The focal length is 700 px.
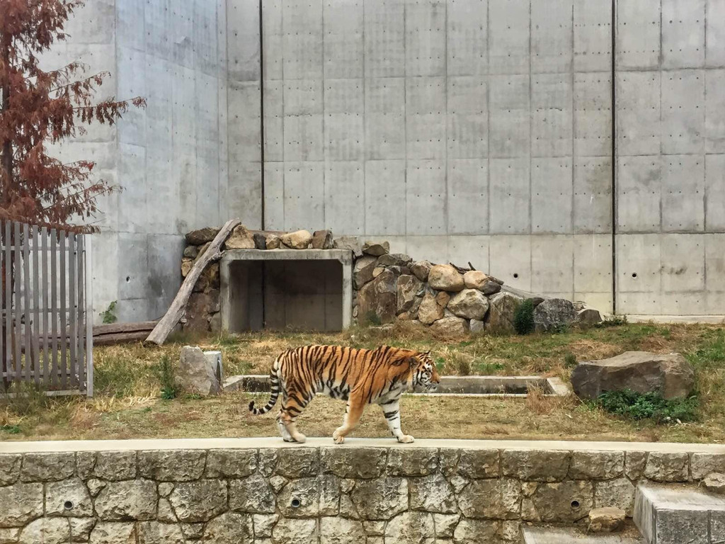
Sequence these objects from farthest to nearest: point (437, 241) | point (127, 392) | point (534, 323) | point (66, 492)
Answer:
point (437, 241)
point (534, 323)
point (127, 392)
point (66, 492)

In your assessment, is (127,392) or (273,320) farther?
(273,320)

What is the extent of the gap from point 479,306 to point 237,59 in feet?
29.4

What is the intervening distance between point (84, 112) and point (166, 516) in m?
7.02

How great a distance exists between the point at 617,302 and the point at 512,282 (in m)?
2.57

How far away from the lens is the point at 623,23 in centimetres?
1714

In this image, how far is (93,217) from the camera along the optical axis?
14188mm

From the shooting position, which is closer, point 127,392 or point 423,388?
point 423,388

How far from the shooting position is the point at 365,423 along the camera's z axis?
768 cm

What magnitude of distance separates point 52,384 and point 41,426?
47.3 inches

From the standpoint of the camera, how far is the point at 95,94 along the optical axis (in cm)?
1431

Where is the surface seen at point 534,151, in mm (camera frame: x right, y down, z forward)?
(4253, -2973, 17391)

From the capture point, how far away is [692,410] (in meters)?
7.62

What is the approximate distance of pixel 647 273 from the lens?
55.8 ft

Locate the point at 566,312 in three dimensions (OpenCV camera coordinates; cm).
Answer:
(430, 85, 1484)

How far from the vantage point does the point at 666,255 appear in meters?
17.0

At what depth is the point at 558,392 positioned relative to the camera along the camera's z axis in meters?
9.11

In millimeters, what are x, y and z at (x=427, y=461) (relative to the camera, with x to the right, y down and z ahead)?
(576, 1665, 6172)

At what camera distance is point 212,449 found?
6195 mm

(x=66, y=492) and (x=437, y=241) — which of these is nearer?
(x=66, y=492)

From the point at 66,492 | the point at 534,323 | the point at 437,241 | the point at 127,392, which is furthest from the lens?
the point at 437,241

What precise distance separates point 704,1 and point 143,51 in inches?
520

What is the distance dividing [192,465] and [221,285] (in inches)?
397
